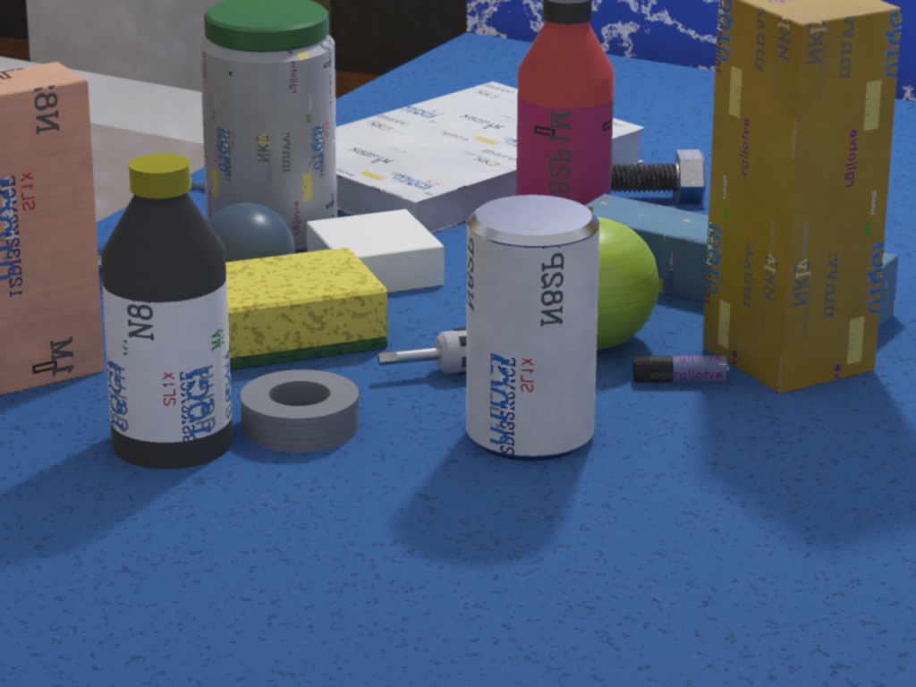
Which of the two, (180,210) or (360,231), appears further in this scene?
(360,231)

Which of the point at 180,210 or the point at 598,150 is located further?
the point at 598,150

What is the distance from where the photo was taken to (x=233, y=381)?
1.35m

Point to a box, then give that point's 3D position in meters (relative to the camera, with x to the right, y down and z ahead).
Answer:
[800, 186], at (0.178, -0.081, 1.297)

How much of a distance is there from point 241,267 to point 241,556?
0.28m

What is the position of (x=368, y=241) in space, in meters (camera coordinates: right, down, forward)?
(-0.053, -0.061, 1.480)

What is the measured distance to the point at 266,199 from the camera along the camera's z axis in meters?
1.50

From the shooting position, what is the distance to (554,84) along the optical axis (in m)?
1.50

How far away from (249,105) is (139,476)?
1.035ft

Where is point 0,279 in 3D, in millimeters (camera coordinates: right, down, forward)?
(-240, -34, 1312)

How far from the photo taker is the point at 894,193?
5.367ft

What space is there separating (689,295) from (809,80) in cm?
22.0

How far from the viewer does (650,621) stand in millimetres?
1115

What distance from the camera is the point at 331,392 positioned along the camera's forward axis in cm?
129.6

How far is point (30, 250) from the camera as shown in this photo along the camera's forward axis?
1316 mm

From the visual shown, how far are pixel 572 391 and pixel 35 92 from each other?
1.039ft

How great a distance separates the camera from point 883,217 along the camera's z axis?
52.51 inches

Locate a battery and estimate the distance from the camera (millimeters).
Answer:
(680,368), 1347 millimeters
